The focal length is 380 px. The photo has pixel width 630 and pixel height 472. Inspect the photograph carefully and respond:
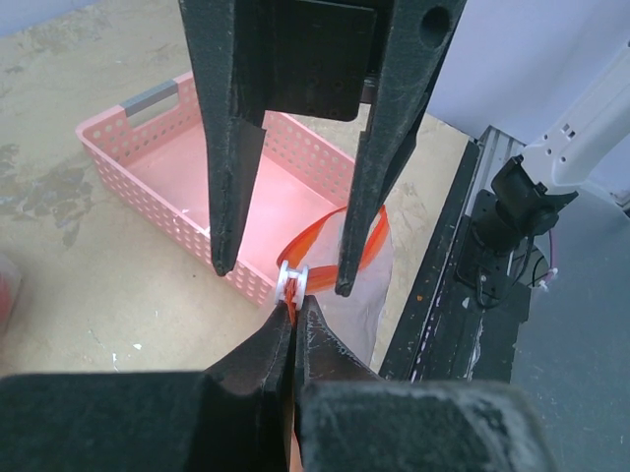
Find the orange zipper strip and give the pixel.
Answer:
(315, 232)

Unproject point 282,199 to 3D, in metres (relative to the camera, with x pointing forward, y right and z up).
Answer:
(0.522, -0.052, 0.055)

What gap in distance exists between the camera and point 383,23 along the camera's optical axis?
0.125 meters

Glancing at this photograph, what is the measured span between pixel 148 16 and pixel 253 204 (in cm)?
45.9

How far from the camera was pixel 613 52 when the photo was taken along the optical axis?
1.937 feet

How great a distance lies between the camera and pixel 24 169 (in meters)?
0.451

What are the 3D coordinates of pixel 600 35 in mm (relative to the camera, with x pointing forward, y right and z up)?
(582, 431, 313)

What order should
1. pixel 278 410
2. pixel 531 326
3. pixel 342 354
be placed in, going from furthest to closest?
pixel 531 326, pixel 342 354, pixel 278 410

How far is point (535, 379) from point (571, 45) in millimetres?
522

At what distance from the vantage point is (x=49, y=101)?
1.699 feet

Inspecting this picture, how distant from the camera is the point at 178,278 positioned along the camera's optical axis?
16.70 inches

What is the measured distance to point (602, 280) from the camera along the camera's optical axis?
584mm

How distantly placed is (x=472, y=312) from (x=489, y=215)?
5.57 inches

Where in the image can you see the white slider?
(292, 280)

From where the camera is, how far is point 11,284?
354mm

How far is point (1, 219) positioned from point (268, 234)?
0.951ft

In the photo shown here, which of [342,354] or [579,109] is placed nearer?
[342,354]

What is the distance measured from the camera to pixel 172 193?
1.585 ft

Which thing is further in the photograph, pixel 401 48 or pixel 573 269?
pixel 573 269
